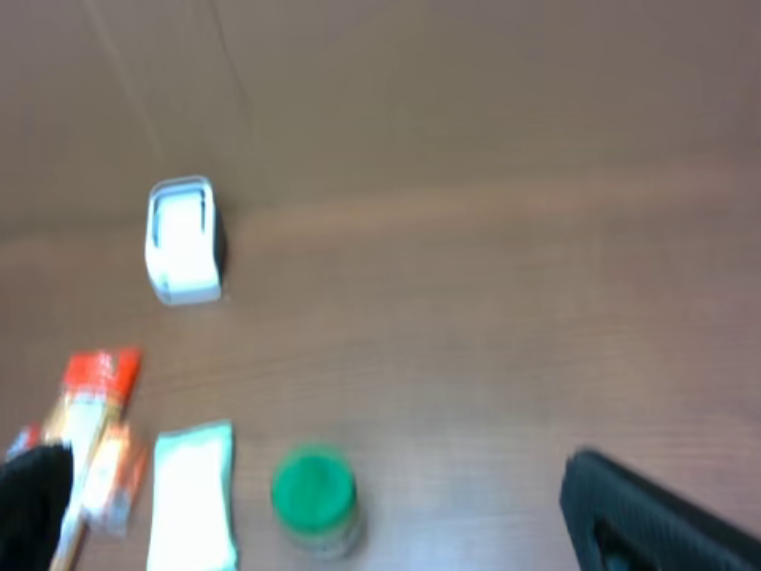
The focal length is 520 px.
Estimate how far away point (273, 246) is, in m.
0.72
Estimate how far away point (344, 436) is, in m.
0.51
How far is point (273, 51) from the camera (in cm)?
60.4
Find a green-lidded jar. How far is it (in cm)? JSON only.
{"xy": [314, 490], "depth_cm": 39.4}
